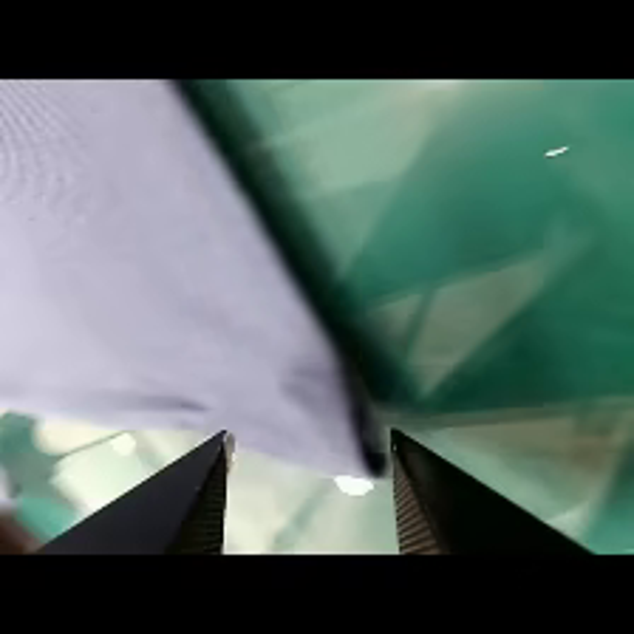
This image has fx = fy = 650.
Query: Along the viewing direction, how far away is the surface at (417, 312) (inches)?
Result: 5.0 inches
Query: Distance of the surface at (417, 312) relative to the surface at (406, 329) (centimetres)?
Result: 0.6 centimetres
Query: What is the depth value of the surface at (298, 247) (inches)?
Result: 5.2 inches
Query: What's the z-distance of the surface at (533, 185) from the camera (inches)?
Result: 3.9 inches
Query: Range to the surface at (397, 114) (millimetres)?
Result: 101 millimetres
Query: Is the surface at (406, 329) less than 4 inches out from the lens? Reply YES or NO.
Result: NO
